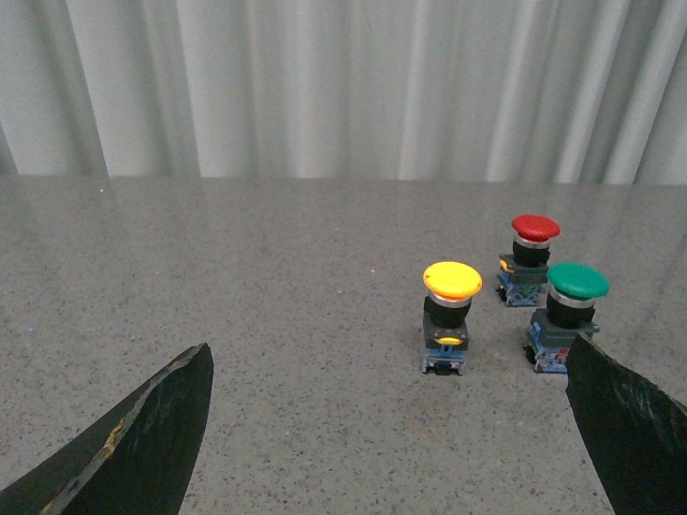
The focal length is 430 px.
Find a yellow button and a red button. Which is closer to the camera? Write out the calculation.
Yellow button: pixel (454, 281), depth ≈ 27.7 cm
Red button: pixel (535, 227), depth ≈ 35.2 cm
Comparison: 27.7 < 35.2
Closer to the camera: yellow button
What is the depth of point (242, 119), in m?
0.648
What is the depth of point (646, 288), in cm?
41.1
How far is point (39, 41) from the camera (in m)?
0.609
